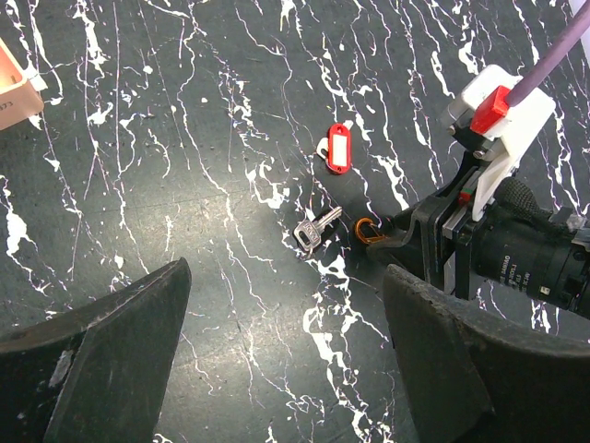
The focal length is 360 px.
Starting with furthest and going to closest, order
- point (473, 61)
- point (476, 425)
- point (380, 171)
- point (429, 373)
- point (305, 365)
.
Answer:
point (473, 61)
point (380, 171)
point (305, 365)
point (429, 373)
point (476, 425)

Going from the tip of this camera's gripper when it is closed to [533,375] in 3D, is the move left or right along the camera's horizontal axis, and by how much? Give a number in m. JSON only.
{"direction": "right", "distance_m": 0.041}

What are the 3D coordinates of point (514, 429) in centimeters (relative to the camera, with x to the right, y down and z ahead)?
(4.1, 3.7, 6.5)

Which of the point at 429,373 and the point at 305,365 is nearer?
the point at 429,373

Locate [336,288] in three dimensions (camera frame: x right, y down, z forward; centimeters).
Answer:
(4.4, 5.8, 32.7)

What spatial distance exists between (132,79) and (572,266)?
32.5 centimetres

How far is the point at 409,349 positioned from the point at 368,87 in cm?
31.1

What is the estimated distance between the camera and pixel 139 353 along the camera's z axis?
0.328 ft

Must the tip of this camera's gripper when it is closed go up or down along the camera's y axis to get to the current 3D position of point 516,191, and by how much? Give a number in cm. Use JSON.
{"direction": "up", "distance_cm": 3.9}

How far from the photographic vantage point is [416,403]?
4.25 inches

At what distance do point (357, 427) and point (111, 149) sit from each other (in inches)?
12.23

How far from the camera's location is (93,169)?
0.871 feet

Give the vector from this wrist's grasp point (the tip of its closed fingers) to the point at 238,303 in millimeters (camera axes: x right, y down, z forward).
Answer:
(-39, 45, 144)

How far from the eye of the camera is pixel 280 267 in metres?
0.310

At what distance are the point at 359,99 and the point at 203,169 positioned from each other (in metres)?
0.174

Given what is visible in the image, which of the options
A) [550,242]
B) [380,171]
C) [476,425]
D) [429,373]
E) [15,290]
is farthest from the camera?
[380,171]

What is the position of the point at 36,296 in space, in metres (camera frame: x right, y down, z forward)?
(-0.172, 0.050, 0.244)

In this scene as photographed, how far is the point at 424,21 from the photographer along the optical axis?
1.329 feet

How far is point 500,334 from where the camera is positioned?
0.244 ft

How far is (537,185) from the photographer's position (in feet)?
1.459

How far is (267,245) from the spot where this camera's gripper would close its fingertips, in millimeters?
160

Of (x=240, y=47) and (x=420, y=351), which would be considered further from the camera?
(x=240, y=47)

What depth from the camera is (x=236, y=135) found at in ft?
1.013

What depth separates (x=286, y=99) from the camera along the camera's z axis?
0.330 m

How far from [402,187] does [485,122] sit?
7.66 inches

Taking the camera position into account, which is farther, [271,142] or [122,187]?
[271,142]
